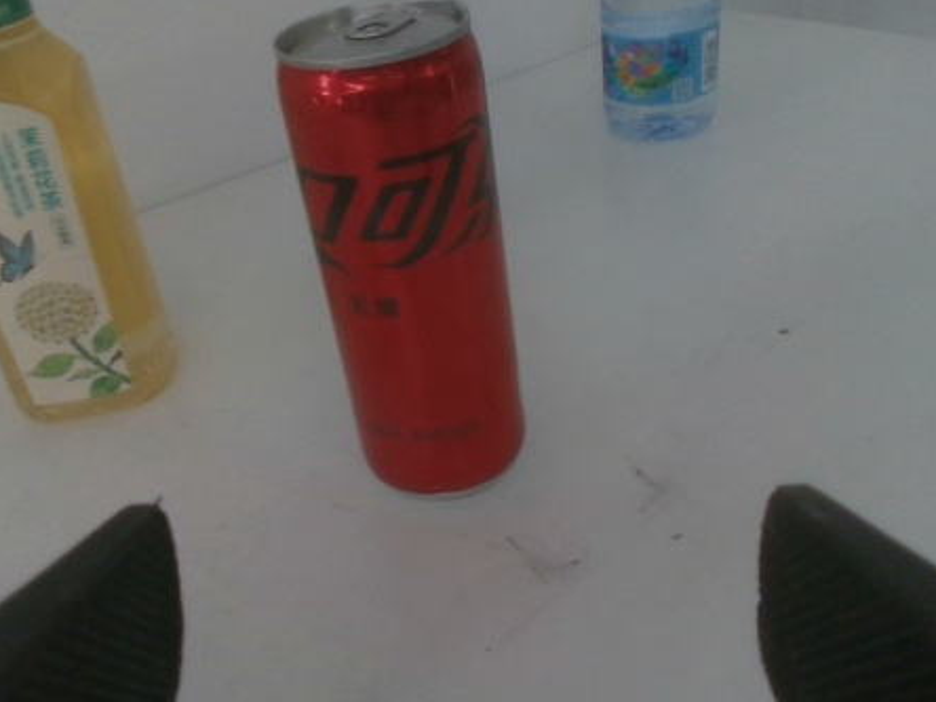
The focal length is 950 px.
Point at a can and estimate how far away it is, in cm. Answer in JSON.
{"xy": [401, 249], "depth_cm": 25.5}
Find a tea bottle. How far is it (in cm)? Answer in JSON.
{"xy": [26, 195], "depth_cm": 32.3}
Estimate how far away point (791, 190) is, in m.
0.473
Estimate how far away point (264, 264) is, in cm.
47.9
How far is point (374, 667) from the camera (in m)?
0.260
